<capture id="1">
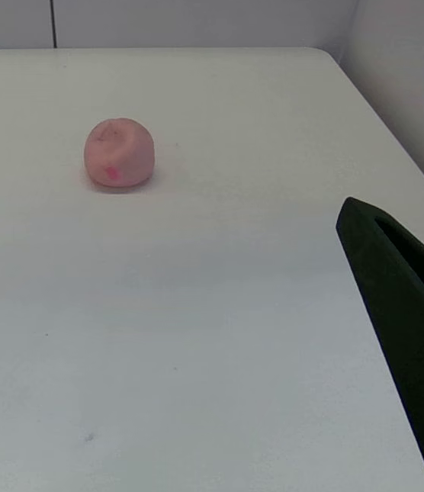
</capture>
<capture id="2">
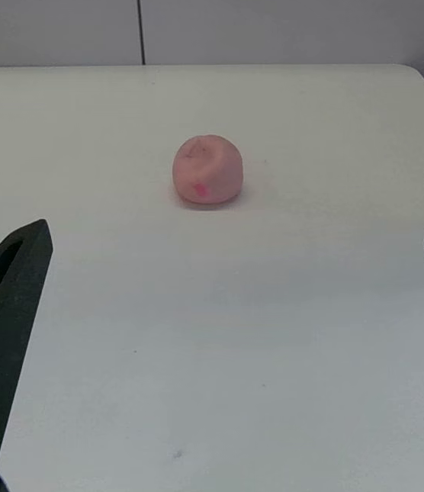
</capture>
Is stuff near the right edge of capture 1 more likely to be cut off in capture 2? yes
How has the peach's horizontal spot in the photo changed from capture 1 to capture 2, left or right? right
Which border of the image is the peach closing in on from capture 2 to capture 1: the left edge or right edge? left edge
